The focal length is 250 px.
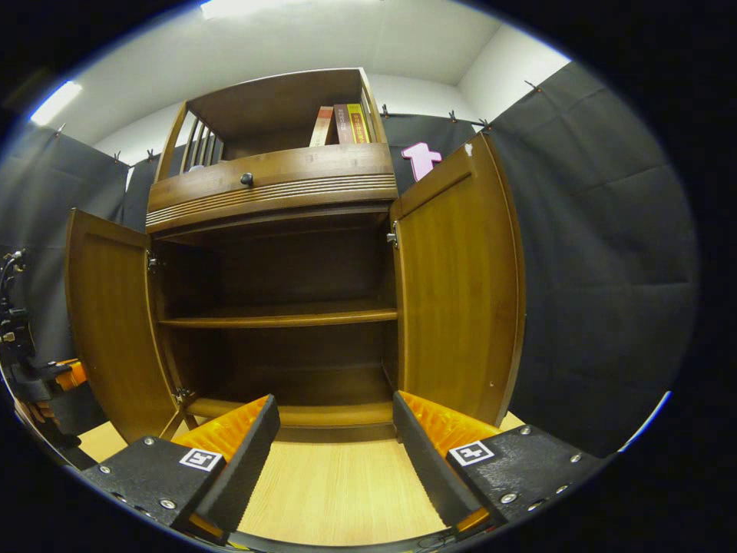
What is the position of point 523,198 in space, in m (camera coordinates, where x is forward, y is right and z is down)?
(0.903, 0.730, -0.397)

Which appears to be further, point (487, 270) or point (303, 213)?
point (303, 213)

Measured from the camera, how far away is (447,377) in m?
0.286

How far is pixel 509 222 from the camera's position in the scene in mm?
175

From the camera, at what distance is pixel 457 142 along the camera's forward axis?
3.324ft

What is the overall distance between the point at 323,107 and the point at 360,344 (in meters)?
0.928

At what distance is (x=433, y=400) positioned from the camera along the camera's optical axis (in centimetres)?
31.8

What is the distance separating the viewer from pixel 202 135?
0.584 metres

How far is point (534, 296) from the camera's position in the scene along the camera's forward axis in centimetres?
88.0

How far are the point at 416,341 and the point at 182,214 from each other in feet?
1.821

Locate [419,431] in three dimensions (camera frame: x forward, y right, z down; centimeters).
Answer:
(9.3, 2.8, 8.2)

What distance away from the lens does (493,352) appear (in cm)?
20.1

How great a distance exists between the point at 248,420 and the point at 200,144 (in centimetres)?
101.5

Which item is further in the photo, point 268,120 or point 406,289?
point 268,120

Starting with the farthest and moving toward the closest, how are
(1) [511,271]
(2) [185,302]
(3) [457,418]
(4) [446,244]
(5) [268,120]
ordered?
(5) [268,120] > (2) [185,302] > (4) [446,244] > (1) [511,271] > (3) [457,418]

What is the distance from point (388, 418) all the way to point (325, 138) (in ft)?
2.839

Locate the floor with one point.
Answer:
(332,491)

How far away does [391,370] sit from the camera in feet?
2.051
